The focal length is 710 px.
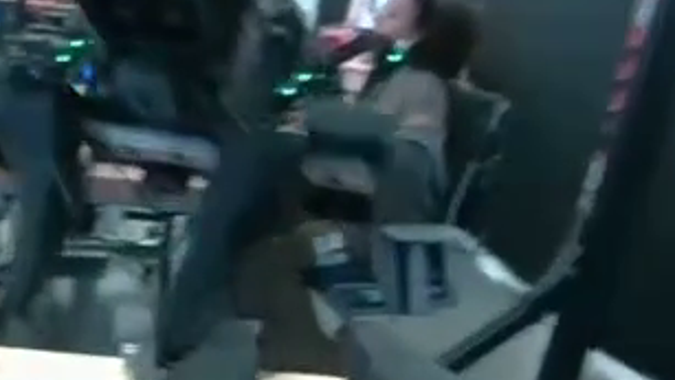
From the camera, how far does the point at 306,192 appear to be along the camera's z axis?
0.269 m

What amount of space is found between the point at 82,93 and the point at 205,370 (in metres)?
0.210

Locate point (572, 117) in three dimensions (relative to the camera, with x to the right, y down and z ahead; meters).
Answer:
(1.126, -0.346, 3.668)

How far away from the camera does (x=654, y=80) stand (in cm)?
67.1

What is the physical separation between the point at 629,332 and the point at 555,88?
4.184 ft

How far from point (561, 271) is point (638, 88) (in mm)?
180

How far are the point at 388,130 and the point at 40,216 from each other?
0.418ft

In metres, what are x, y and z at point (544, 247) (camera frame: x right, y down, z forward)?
(1.034, 0.297, 3.778)

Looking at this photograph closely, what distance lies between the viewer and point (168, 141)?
10.81 inches

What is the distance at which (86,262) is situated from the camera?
2.598 meters

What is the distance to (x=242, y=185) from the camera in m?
0.248

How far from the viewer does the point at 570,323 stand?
0.724m

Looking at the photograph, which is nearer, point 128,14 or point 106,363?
point 128,14

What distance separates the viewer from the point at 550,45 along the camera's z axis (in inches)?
149.35

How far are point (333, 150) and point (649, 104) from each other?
503mm

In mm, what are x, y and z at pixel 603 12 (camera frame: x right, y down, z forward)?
(1221, -823, 3560)

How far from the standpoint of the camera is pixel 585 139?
358.9 centimetres

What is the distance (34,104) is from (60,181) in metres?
0.031

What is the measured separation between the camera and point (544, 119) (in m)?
3.801
